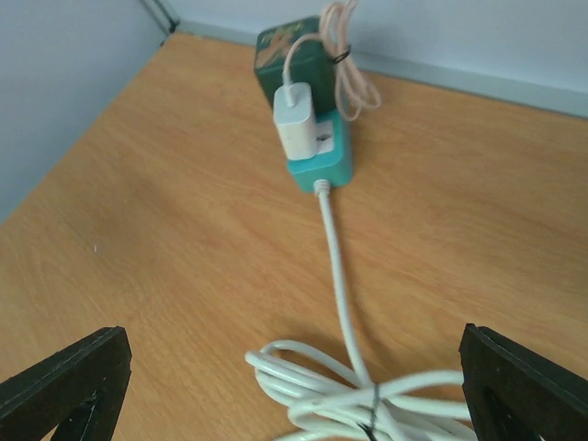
<question>Calling sorted(objects, key=lambda o: o.y) on pixel coordinates with y pointing down, which is first, the turquoise socket strip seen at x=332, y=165 or the dark green plug cube seen at x=310, y=66?
A. the turquoise socket strip
B. the dark green plug cube</question>
<answer>B</answer>
<question>Treating the picture as a map oriented with north at the top, which is further south: the dark green plug cube seen at x=310, y=66 or the turquoise socket strip?
A. the turquoise socket strip
B. the dark green plug cube</question>
<answer>A</answer>
